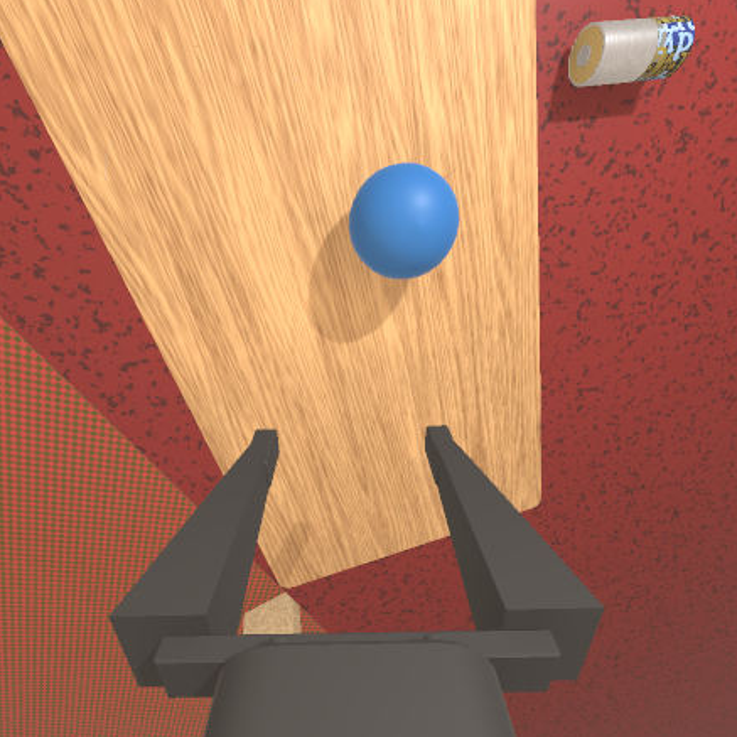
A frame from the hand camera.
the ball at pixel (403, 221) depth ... 0.179 m
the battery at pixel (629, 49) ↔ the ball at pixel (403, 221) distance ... 0.145 m
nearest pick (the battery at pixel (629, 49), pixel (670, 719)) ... the battery at pixel (629, 49)
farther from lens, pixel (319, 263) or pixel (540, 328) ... pixel (540, 328)
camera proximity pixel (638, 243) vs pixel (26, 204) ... pixel (26, 204)
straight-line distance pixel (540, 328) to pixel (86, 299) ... 0.292 m
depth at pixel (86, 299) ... 0.210 m
